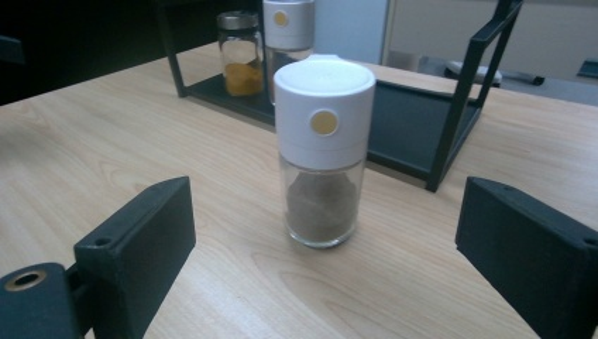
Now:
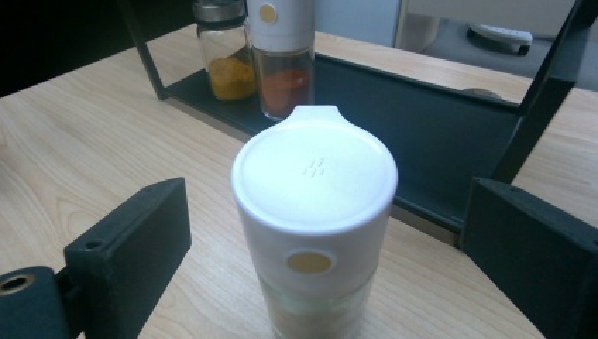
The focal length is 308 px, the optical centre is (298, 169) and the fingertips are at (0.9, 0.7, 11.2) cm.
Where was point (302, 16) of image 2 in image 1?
[306, 20]
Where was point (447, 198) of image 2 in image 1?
[419, 155]
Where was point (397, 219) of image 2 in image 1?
[380, 173]
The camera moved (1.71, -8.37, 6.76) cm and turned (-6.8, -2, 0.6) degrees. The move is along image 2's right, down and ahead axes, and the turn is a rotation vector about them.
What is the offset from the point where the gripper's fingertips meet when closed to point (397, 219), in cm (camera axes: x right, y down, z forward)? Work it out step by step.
Match in image 1: (380, 173)
Lens distortion: small
Corrected for the turn = (380, 173) rotated by (6.8, 2, -0.6) degrees = (392, 135)
Disparity in y = 135 − 219 = -84 px
Pixels from centre = 135 − 169 = -34 px
Depth = (focal length × move down − pixels from centre × move ahead) / disparity = (308 × (-8.37) − (-34) × 6.76) / (-84) = (-2577.96 − (-229.84)) / (-84) = -2348.12 / (-84) = 28.0 cm
Right of the camera = (x − centre x) × depth / focal length = (397 − 298) × 28.0 / 308 = 9.0 cm
Down from the camera = (y − centre y) × depth / focal length = (219 − 169) × 28.0 / 308 = 4.5 cm
From the fingertips = (right, down, depth) − fingertips = (9.0, 4.5, 28.0) − (0.9, 0.7, 11.2) = (8.1, 3.8, 16.8) cm
If I closed now, would that point be between the fingertips? no
